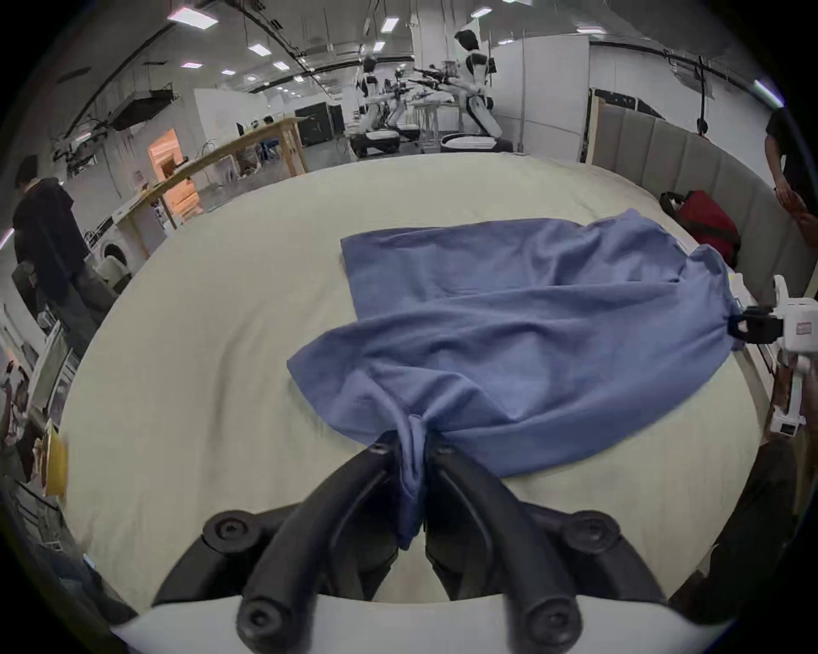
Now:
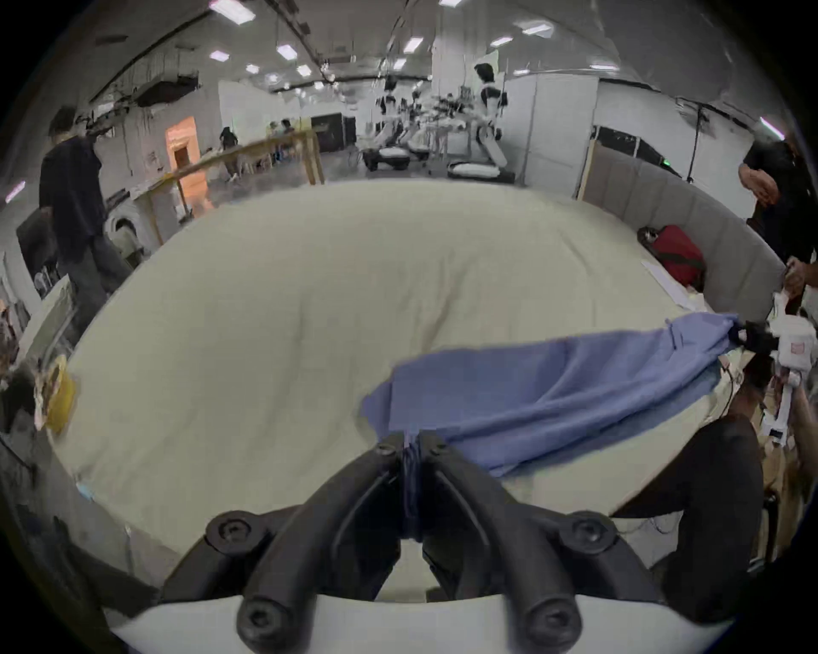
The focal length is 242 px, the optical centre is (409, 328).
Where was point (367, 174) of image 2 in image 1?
[356, 160]
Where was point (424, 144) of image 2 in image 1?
[414, 123]
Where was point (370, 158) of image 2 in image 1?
[358, 144]
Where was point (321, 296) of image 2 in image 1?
[256, 349]
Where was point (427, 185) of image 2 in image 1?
[415, 162]
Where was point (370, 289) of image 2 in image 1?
[320, 331]
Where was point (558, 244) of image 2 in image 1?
[587, 221]
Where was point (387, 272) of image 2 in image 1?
[347, 295]
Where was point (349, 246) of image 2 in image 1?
[304, 257]
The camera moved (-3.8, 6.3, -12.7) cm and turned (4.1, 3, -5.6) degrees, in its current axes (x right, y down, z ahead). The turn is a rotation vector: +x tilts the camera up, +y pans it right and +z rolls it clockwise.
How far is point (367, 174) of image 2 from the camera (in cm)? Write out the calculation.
In image 1: (356, 160)
Lens distortion: too large to triangulate
Depth by eye ≈ 324.5 cm
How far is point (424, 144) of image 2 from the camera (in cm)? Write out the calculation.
In image 1: (414, 123)
Lens distortion: too large to triangulate
Depth by eye ≈ 387.8 cm
